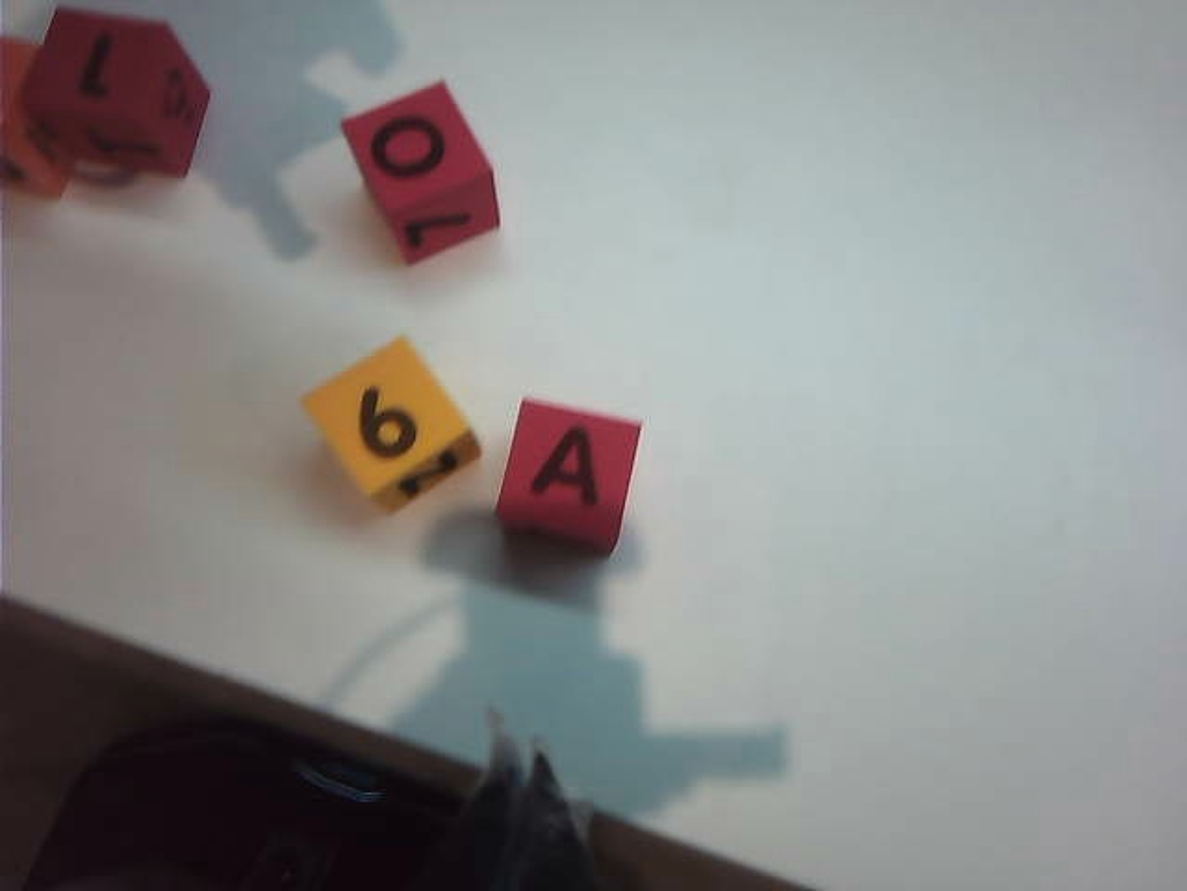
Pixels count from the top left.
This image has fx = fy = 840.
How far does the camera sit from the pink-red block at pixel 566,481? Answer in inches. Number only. 13.3
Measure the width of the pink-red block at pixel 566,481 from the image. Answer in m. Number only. 0.048
